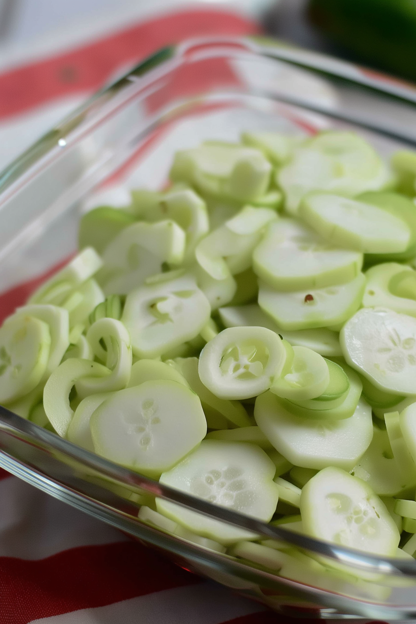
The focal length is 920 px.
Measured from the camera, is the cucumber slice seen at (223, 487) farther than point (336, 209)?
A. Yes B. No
B

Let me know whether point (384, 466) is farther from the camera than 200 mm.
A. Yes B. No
A

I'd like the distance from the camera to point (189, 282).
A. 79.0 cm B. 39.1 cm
B

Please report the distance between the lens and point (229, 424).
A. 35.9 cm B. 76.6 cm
A

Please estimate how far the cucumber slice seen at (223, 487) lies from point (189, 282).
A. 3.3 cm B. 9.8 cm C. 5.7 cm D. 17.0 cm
B

